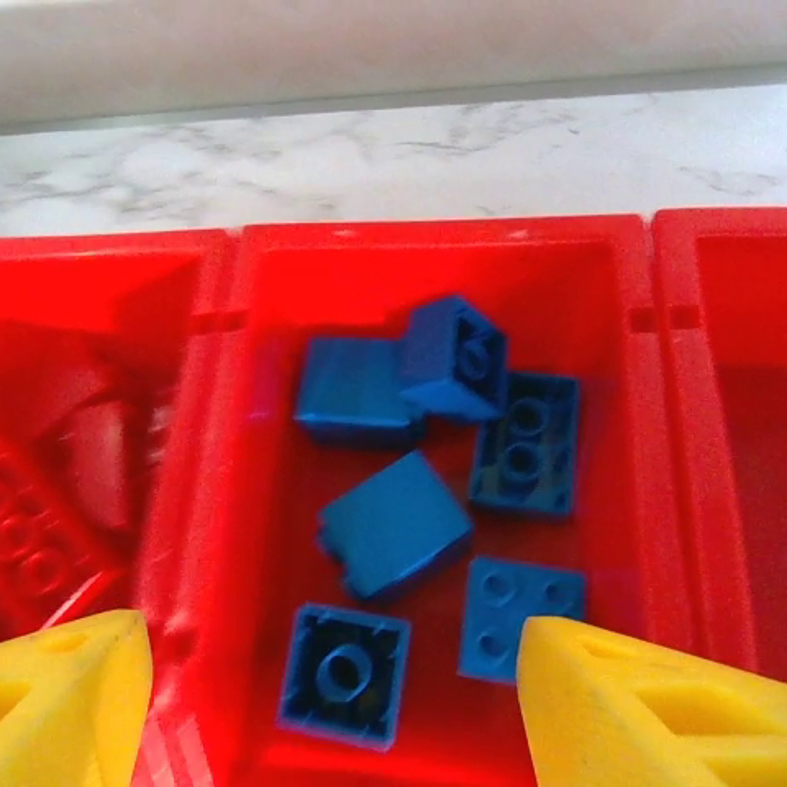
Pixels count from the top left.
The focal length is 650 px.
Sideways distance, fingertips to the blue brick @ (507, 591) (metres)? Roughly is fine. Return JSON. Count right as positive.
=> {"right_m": 0.05}
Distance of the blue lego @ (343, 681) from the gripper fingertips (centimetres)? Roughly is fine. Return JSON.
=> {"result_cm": 10}
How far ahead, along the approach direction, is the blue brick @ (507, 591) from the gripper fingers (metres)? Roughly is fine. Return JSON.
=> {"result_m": 0.07}
